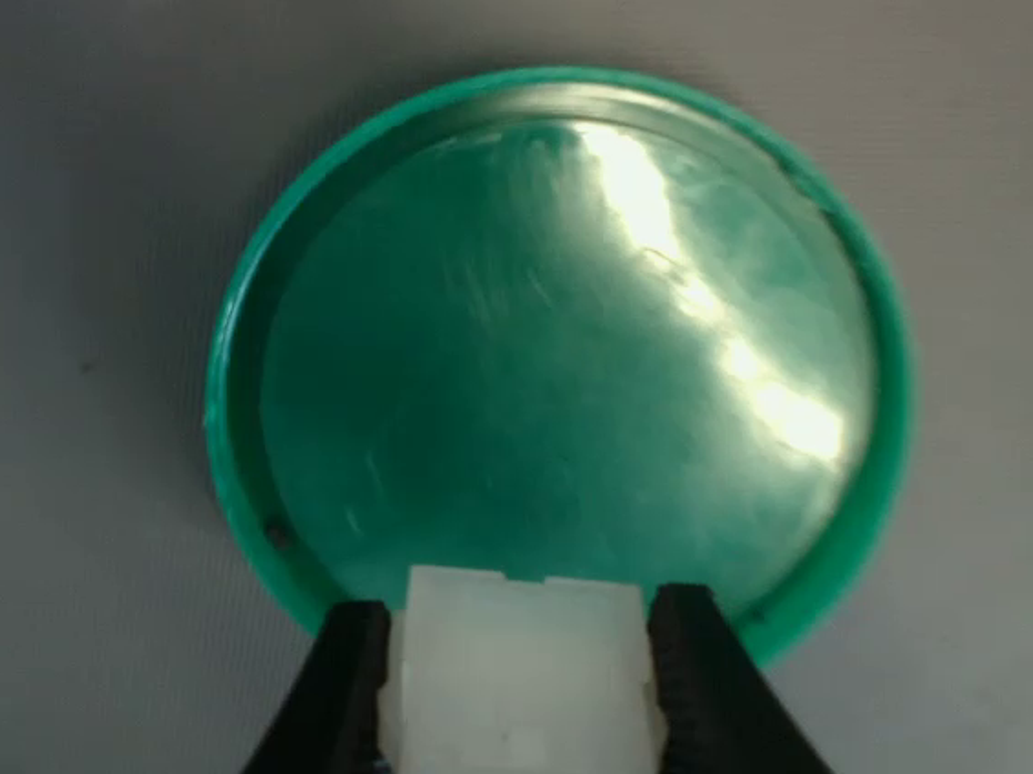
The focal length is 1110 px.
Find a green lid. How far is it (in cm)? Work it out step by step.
Location: (560, 324)
Endpoints: (216, 333), (908, 378)
Size in the image = sqrt((908 - 216)**2 + (378 - 333)**2) = 693 px
True size ~ 8.6 cm
Depth = focal length * true size / size in the image = 1110 * 8.6 / 693 = 13.8 cm
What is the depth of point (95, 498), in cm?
14.8
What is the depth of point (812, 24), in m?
0.129
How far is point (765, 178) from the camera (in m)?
0.132
